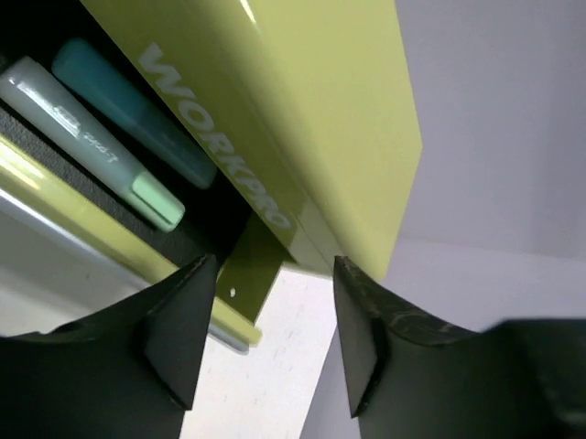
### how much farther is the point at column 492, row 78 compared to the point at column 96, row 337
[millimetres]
By about 348 millimeters.

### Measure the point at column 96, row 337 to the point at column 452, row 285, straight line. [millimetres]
Straight line: 751 millimeters.

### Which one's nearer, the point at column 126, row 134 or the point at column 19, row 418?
The point at column 19, row 418 is closer.

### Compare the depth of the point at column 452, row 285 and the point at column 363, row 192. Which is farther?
The point at column 452, row 285 is more distant.

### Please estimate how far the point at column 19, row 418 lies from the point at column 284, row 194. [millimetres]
I'd say 157 millimeters.

